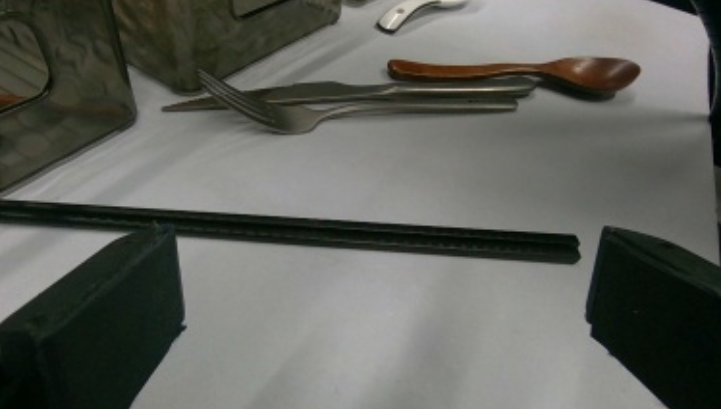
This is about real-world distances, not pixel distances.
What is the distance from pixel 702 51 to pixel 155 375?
0.504 meters

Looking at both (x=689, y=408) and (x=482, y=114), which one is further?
(x=482, y=114)

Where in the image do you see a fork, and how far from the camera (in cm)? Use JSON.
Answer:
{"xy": [295, 116], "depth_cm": 22.0}

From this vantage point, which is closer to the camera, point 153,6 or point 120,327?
point 120,327

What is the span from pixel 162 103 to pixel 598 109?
273 mm

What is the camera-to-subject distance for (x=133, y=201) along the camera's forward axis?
0.549ft

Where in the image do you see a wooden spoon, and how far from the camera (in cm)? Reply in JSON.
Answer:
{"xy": [534, 70], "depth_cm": 28.7}

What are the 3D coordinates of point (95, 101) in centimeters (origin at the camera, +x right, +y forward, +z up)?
(-11.2, 17.2, 4.3)

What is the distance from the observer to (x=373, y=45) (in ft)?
0.963

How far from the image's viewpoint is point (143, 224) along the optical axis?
15.8 cm

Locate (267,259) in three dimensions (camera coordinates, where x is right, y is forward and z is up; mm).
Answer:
(-36, 161, -21)

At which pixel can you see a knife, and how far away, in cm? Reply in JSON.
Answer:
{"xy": [353, 91], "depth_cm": 24.3}

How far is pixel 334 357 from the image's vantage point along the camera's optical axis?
0.139m

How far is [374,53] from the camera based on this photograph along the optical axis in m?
0.285

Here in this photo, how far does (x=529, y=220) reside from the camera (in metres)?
0.202

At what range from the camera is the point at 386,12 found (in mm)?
316

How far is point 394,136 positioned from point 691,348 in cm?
17.5

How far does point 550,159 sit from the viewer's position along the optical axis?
9.40 inches

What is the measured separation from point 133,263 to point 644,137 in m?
0.304

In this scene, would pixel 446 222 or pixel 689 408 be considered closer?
pixel 689 408
